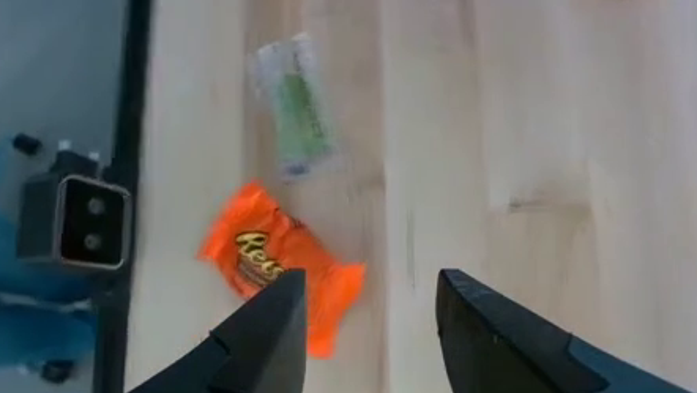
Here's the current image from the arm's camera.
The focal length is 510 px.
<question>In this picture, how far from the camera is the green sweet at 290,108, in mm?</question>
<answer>About 263 millimeters.</answer>
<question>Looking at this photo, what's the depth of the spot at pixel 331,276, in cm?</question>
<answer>About 22.1 centimeters.</answer>
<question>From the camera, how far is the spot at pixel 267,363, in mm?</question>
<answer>About 67 millimeters.</answer>
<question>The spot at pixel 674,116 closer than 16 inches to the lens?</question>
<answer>Yes.</answer>
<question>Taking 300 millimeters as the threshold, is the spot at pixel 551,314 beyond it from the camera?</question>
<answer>No.</answer>
